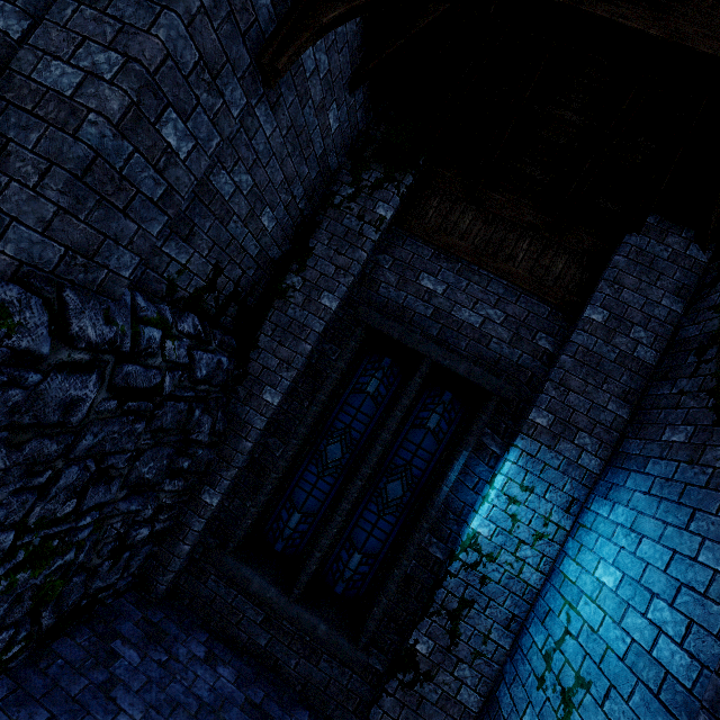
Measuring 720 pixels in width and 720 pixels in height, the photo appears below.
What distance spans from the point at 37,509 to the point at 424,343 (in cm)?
409

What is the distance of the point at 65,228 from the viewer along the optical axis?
2.13 metres

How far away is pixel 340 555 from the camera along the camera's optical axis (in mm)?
4973

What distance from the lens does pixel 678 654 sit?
98.6 inches

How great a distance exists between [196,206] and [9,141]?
1356mm

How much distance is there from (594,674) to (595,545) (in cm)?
118

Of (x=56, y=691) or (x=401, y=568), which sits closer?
(x=56, y=691)

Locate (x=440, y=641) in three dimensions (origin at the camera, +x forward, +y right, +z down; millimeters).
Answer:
(4117, 920, 3223)

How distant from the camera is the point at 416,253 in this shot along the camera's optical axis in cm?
516

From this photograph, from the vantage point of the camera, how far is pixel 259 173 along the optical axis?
383 cm

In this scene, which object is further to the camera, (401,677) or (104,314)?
(401,677)

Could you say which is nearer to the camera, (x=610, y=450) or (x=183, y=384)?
(x=183, y=384)

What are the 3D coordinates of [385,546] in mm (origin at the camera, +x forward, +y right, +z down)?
(4934, 347, 2552)

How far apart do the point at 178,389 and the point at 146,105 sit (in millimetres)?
2502

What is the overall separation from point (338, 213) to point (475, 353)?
8.95ft

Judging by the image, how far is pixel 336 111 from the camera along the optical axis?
453 cm

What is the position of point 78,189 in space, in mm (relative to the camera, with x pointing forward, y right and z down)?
(2082, -1630, -986)

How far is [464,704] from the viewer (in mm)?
4000

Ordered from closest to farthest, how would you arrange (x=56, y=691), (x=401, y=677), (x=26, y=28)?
(x=26, y=28) → (x=56, y=691) → (x=401, y=677)

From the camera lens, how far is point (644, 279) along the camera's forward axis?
452 cm

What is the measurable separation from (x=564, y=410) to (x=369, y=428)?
2512mm

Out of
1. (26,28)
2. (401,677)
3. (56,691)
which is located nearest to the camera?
(26,28)

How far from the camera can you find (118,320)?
2.71 meters
